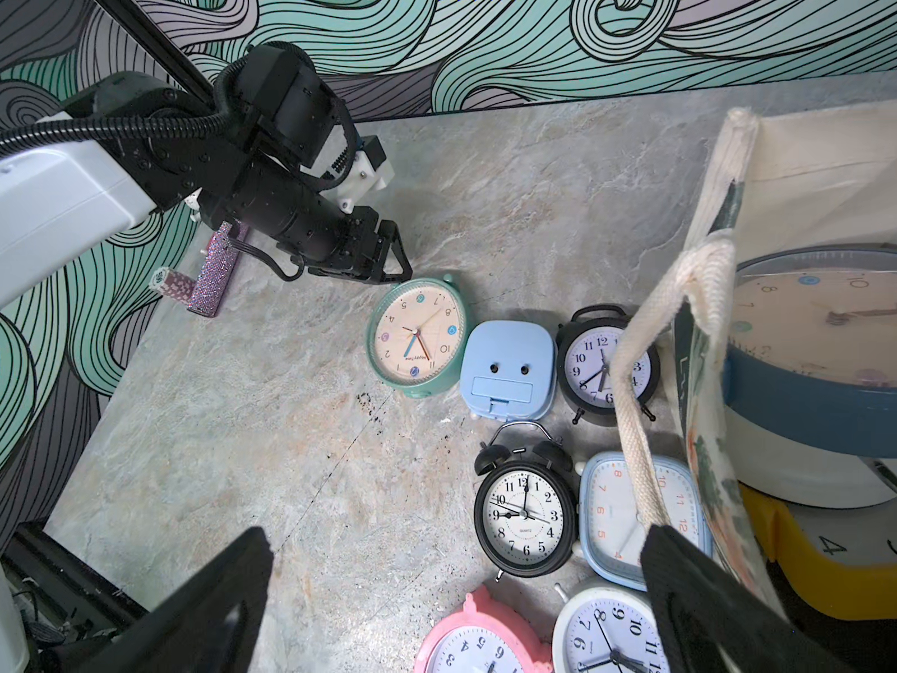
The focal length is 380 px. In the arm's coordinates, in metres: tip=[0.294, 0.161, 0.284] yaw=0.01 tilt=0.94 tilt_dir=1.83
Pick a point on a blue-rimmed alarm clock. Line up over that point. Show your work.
Blue-rimmed alarm clock: pixel (505, 382)
Where the gripper would land: (547, 531)
Offset right in the picture ≈ -0.027 m
Offset up in the picture ≈ 0.118 m
Picture right, in the arm's axes = (cos(yaw), sin(yaw)) = (cos(0.01), sin(0.01)) = (1.000, 0.010)
Picture up, in the arm's axes = (-sin(yaw), cos(yaw)) = (-0.010, 1.000)
Move = offset right * picture right + offset up * picture up = -0.027 * (1.000, 0.010) + 0.118 * (-0.010, 1.000) = (-0.028, 0.118) m
Goal = tip + move = (0.294, 0.161) + (-0.028, 0.118) = (0.266, 0.279) m
Distance to move = sqrt((-0.028)^2 + 0.118^2) = 0.121 m
Lined up already (within 0.02 m)? 0.121 >= 0.02, so no
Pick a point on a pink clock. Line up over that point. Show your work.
Pink clock: pixel (482, 639)
Where the gripper would land: (547, 531)
Offset right in the picture ≈ -0.055 m
Offset up in the picture ≈ -0.070 m
Picture right, in the arm's axes = (cos(yaw), sin(yaw)) = (cos(0.01), sin(0.01)) = (1.000, 0.010)
Picture up, in the arm's axes = (-sin(yaw), cos(yaw)) = (-0.010, 1.000)
Move = offset right * picture right + offset up * picture up = -0.055 * (1.000, 0.010) + (-0.070) * (-0.010, 1.000) = (-0.054, -0.071) m
Goal = tip + move = (0.294, 0.161) + (-0.054, -0.071) = (0.240, 0.090) m
Distance to move = sqrt((-0.054)^2 + (-0.071)^2) = 0.089 m
Lined up already (within 0.02 m)? 0.089 >= 0.02, so no
